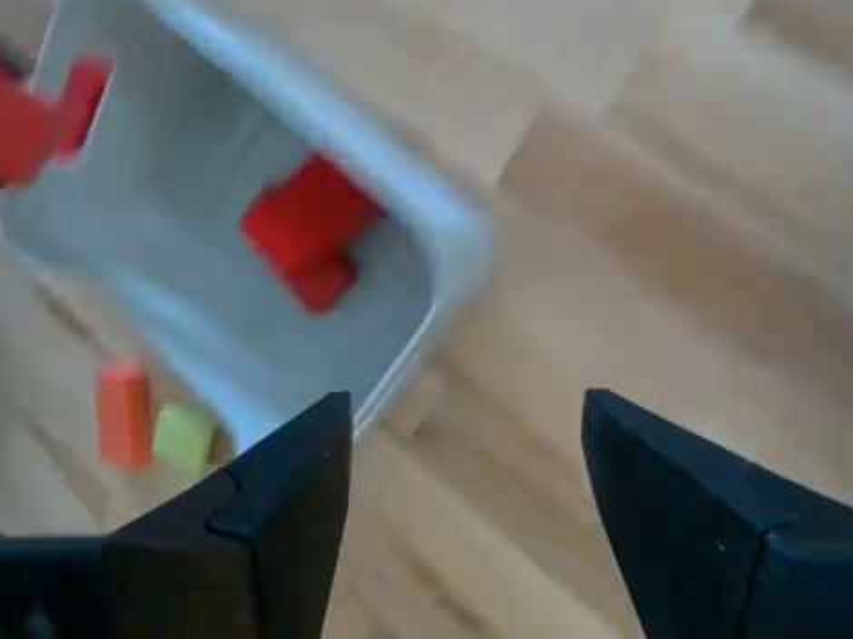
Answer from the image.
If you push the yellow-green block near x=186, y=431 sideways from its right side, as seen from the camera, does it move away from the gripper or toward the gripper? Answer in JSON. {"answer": "away from the gripper"}
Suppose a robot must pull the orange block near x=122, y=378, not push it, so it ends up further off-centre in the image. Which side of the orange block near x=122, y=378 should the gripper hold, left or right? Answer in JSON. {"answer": "left"}
